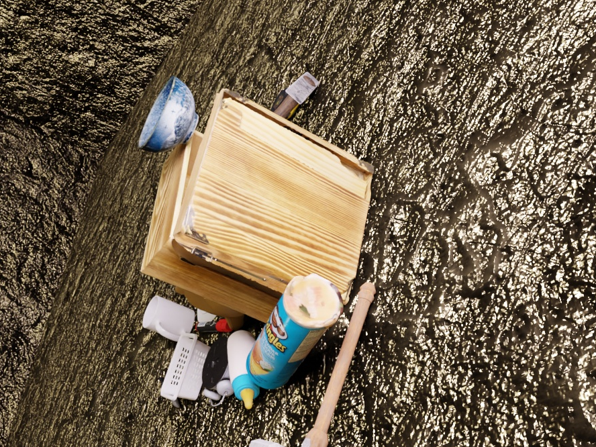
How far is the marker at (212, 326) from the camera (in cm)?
120.8
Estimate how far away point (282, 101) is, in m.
1.326
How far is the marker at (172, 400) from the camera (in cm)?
126.9
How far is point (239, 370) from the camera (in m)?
0.963
